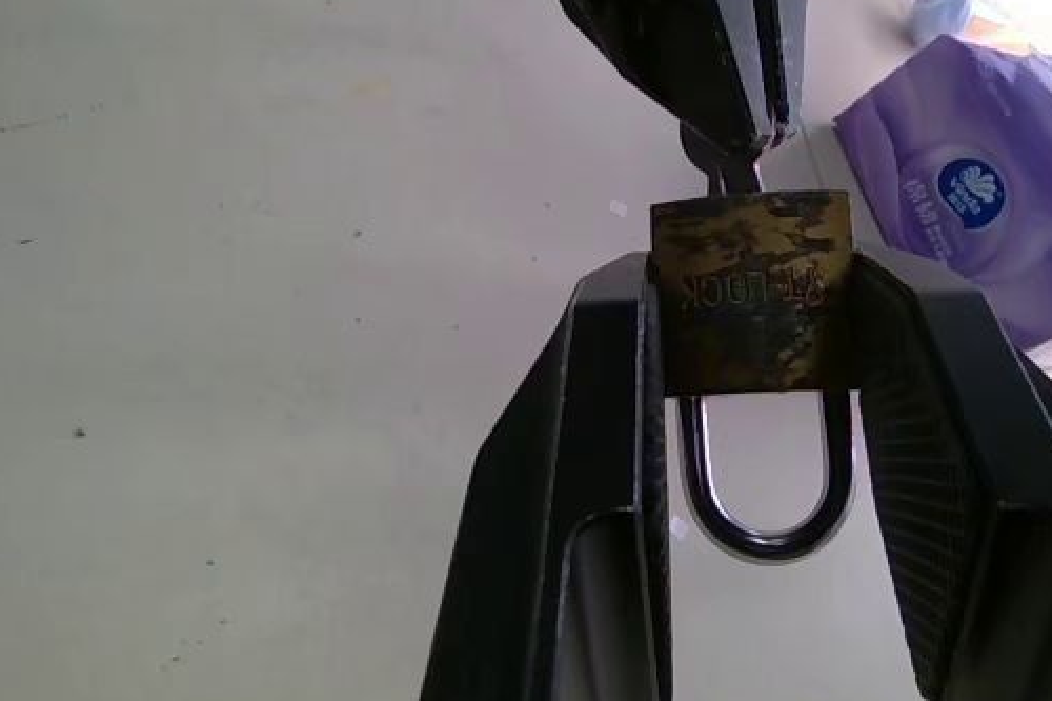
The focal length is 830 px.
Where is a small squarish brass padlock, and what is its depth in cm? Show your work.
Position in the image: (754, 289)
Endpoints: (750, 194), (757, 392)
Span in pixels = √((757 − 750)² + (392 − 194)²) = 198 px
True span ≈ 2.3 cm
Distance = focal length × true span / span in pixels = 830 × 2.3 / 198 = 9.6 cm
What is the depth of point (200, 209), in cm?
17.6
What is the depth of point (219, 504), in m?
0.15
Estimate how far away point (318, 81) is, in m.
0.21
